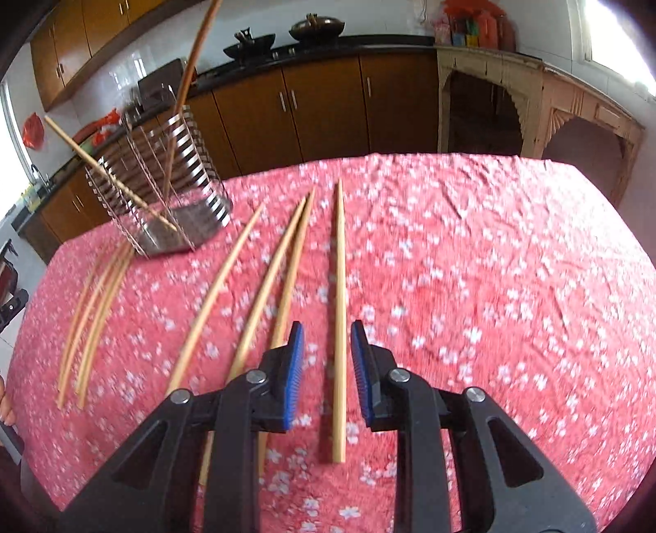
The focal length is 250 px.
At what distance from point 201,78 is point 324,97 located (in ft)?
3.057

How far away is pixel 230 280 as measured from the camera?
0.203 m

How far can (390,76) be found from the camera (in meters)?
0.942

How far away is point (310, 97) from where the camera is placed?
103.2 centimetres

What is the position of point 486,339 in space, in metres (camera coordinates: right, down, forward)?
(0.104, 0.047, 0.136)

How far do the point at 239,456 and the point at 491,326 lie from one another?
0.535ft

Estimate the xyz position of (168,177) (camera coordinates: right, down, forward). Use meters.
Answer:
(-0.139, -0.079, 0.179)

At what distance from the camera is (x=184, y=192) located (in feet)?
0.648

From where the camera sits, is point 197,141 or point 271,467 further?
point 197,141

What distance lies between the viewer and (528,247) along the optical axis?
17.7 centimetres

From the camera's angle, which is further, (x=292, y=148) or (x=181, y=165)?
(x=292, y=148)

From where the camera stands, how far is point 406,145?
4.119ft

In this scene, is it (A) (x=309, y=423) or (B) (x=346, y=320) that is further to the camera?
(B) (x=346, y=320)

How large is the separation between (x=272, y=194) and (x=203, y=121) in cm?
120.3

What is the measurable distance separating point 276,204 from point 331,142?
1151 mm

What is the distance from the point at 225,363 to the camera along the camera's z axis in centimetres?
15.4

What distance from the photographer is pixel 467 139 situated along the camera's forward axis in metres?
0.847
